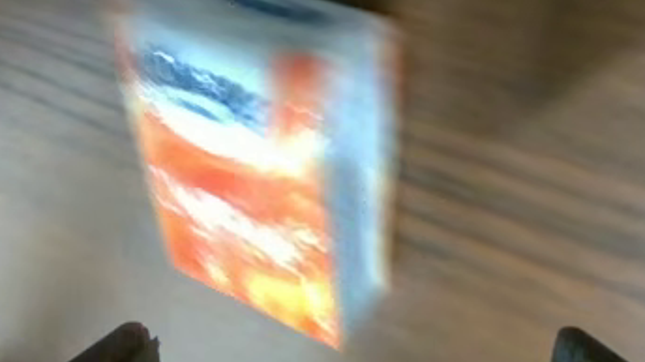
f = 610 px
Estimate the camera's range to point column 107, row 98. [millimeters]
184 mm
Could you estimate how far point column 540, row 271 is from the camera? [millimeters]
133 mm
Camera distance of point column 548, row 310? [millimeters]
138 mm
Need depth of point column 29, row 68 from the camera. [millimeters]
198 mm
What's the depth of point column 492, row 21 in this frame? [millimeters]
108 mm
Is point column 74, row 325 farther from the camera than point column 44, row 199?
yes
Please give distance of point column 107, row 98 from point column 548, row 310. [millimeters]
136 mm
